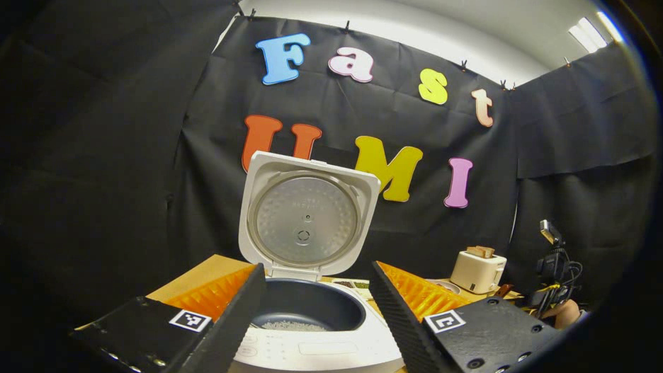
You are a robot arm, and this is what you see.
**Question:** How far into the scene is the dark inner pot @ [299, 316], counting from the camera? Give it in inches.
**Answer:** 14.6

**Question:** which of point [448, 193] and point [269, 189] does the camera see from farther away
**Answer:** point [448, 193]

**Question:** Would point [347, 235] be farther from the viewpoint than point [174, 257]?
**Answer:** no

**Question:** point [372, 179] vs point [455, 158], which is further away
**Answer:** point [455, 158]

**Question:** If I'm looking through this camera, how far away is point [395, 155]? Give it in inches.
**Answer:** 37.9

